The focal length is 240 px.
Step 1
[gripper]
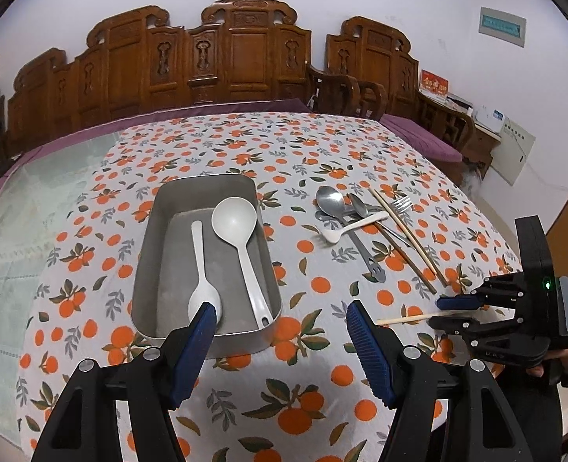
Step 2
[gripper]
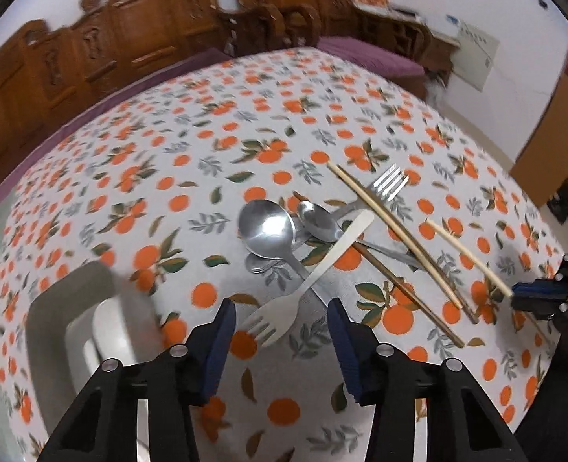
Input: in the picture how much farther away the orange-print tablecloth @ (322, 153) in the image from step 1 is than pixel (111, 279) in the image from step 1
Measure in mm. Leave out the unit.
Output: 268
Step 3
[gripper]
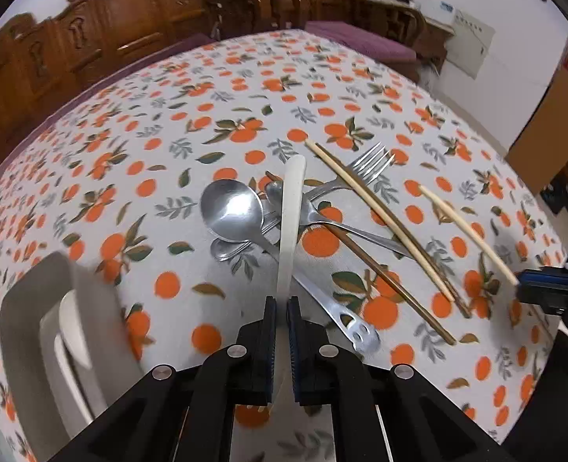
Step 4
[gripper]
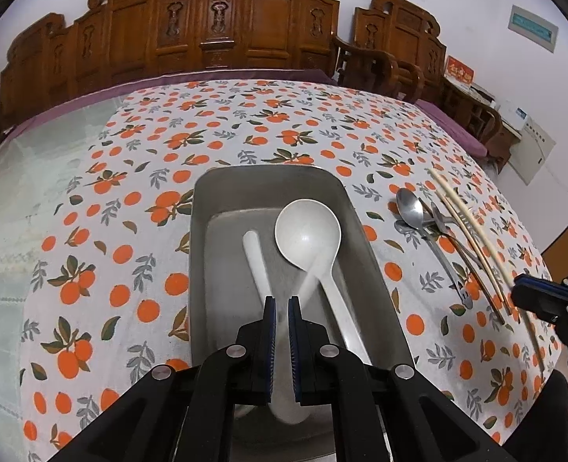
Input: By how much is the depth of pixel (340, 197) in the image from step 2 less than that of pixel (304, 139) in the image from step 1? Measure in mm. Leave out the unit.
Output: 318
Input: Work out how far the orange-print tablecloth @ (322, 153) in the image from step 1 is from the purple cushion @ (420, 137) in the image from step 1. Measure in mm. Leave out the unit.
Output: 862
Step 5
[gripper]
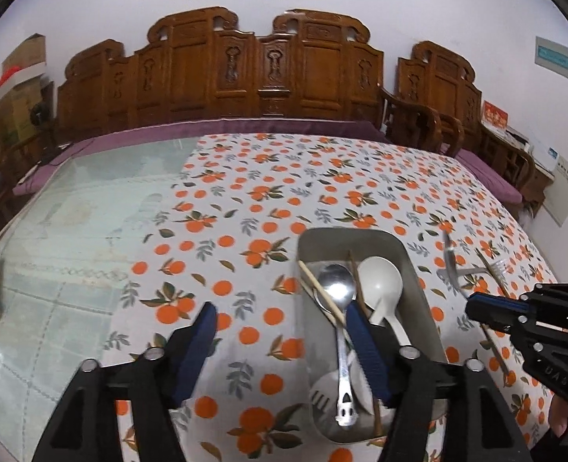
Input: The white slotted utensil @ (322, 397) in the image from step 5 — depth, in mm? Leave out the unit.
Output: 169
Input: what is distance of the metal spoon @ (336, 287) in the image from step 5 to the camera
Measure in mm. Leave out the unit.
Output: 233
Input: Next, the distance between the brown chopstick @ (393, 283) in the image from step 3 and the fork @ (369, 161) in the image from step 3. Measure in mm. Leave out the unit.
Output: 122
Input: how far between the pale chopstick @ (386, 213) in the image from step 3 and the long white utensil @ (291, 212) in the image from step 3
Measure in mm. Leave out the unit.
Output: 94
